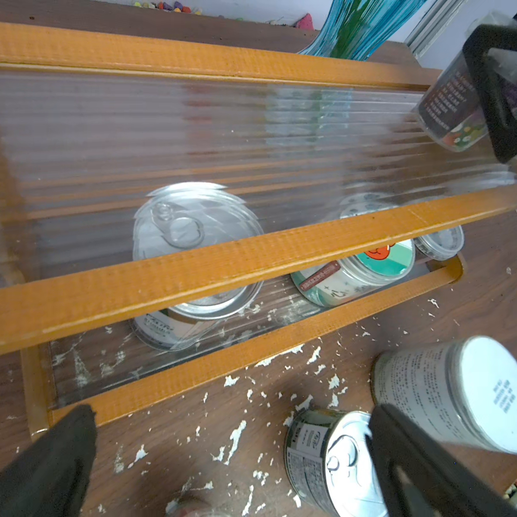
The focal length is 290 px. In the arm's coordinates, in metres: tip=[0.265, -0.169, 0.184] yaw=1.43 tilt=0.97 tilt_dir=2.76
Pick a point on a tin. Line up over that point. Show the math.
Tin: pixel (201, 312)
Spot straight below the gripper: (161, 412)
Offset right in the picture ≈ -0.003 m
Offset up in the picture ≈ 0.043 m
Picture right, in the arm's axes = (cos(yaw), sin(yaw)) = (cos(1.43), sin(1.43)) = (0.140, 0.990)
Picture up, in the arm's axes = (-sin(yaw), cos(yaw)) = (-0.990, 0.140)
Move = offset right × picture right + offset up × picture up = -0.003 × (0.140, 0.990) + 0.043 × (-0.990, 0.140) = (-0.043, 0.003) m
New position = tip + move = (0.265, -0.169) + (-0.043, 0.003) = (0.222, -0.166) m
Length of the move = √((-0.043)² + 0.003²) = 0.043 m
Lined up to begin with (within 0.02 m)? 0.043 ≥ 0.02, so no
